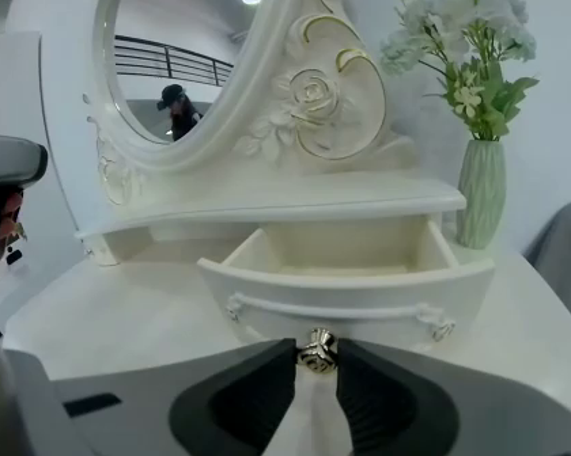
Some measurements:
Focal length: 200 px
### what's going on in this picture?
a gripper is at the metal knob of an open drawer on an ornate white vanity, with a mirror above and a vase of pale flowers off to the right.

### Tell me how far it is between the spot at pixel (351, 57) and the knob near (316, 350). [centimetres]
28.0

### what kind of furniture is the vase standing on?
a white dressing table

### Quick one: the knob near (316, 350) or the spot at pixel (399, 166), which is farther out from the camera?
spot at pixel (399, 166)

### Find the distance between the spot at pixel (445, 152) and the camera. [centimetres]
19.9

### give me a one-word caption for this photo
drawer

